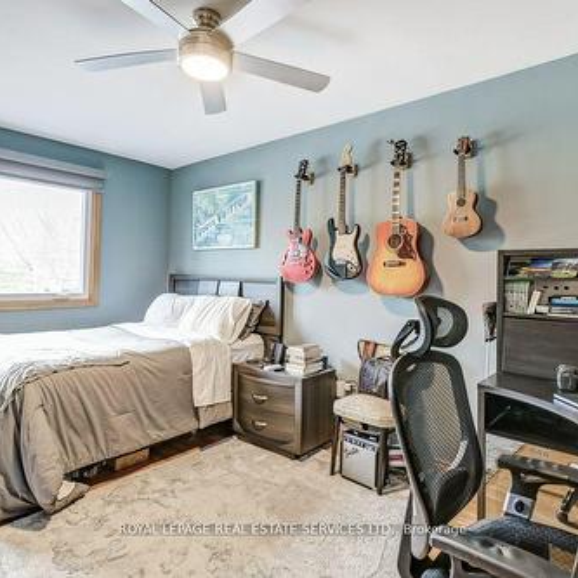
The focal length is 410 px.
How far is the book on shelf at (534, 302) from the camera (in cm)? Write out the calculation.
Opposite edges: (538, 289), (529, 314)
Actual span ≈ 13.2 cm
Apparent span = √((538 - 529)² + (314 - 289)²) = 27 px
Depth = focal length × actual span / apparent span = 410 × 13.2 / 27 = 200.4 cm
